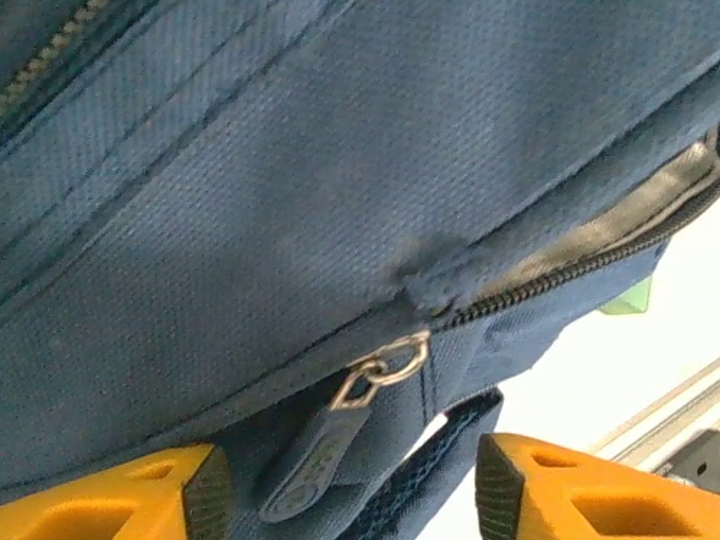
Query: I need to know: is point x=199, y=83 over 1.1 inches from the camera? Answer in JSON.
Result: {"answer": true}
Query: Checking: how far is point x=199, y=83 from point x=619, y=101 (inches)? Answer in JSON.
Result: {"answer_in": 1.9}
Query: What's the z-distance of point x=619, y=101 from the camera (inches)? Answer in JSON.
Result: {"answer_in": 2.6}
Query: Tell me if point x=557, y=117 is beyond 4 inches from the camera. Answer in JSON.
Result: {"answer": false}
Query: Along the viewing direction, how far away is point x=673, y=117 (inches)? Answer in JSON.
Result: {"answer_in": 2.6}
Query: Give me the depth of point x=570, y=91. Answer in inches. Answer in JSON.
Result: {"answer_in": 2.6}
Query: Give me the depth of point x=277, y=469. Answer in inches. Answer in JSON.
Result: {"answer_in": 3.7}
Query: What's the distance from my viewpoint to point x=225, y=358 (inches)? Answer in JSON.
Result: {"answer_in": 3.2}
